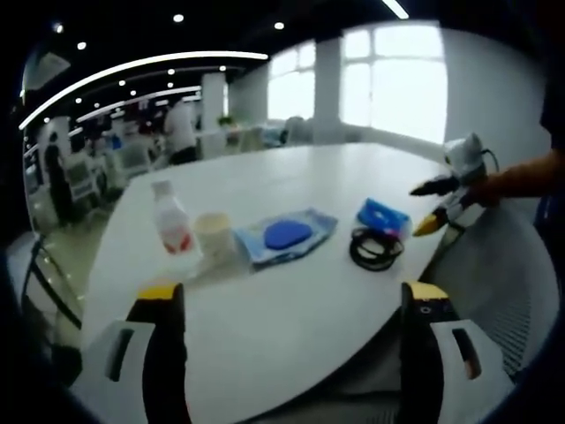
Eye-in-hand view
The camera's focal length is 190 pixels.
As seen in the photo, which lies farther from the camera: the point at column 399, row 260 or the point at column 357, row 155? Looks like the point at column 357, row 155.
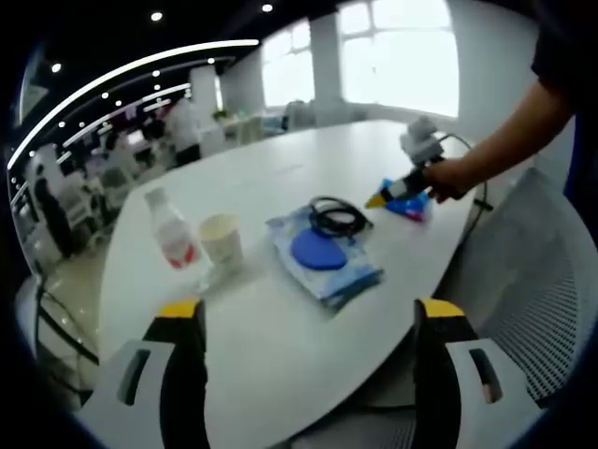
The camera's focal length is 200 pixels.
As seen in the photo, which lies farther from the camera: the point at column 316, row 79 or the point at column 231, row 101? Looks like the point at column 231, row 101.
